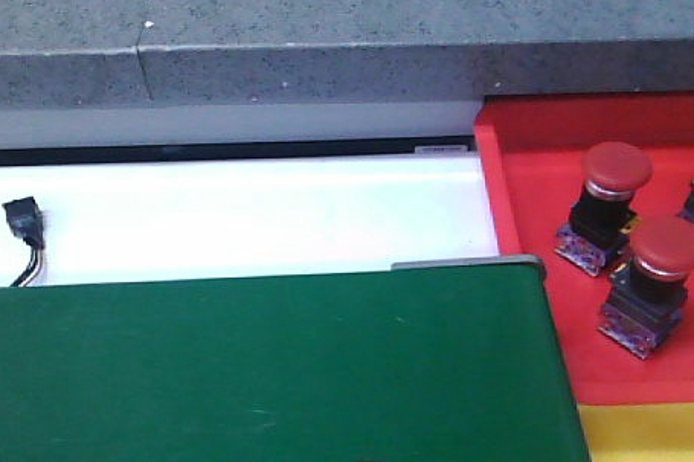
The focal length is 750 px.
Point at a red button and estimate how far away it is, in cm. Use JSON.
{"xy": [670, 246], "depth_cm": 37.6}
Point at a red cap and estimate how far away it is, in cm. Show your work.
Pixel: (618, 166)
Endpoints: (583, 166), (652, 166)
Span in pixels = 652 - 583 = 69 px
Physical span ≈ 3.6 cm
Distance = focal length · physical span / span in pixels = 750 · 3.6 / 69 = 39.1 cm
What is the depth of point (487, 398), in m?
0.338
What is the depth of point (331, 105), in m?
0.514
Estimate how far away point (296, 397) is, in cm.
34.2
